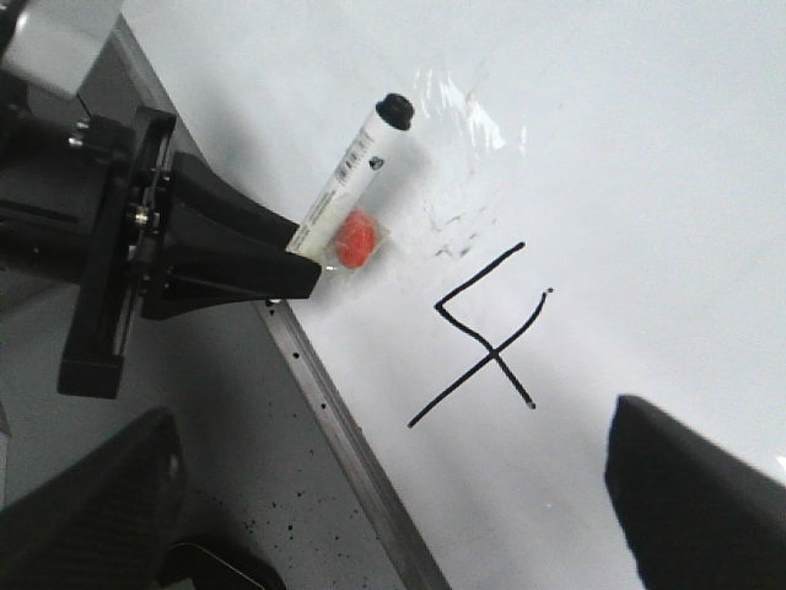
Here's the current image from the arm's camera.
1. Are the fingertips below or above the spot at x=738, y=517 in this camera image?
Above
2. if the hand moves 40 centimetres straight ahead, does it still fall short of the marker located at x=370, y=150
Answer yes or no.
No
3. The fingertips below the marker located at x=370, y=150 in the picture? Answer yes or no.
Yes
